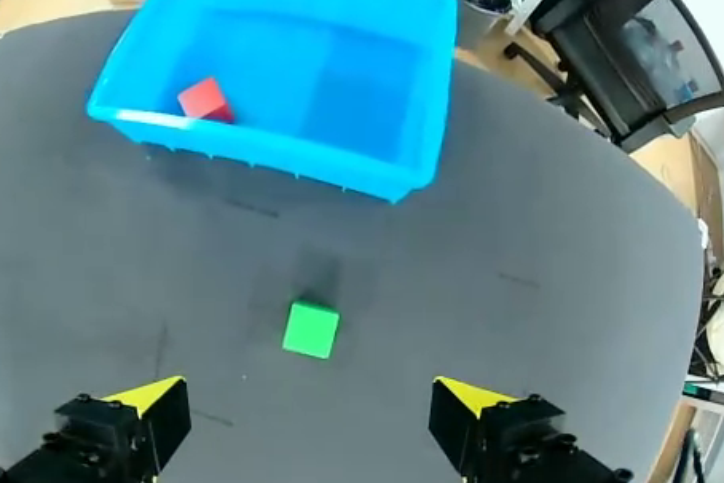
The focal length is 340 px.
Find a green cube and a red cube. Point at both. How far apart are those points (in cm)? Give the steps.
Green cube: at (313, 329), depth: about 20.5 cm
Red cube: at (204, 98), depth: about 20.6 cm
Gap across the image: about 17.5 cm
Depth gap = 20.6 - 20.5 = 0.1 cm
Straight-line distance = sqrt(gap across the image^2 + depth gap^2) = sqrt(17.5^2 + 0.1^2) = 17.5 cm
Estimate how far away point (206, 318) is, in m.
0.232
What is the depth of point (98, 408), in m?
0.063
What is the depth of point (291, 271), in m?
0.235
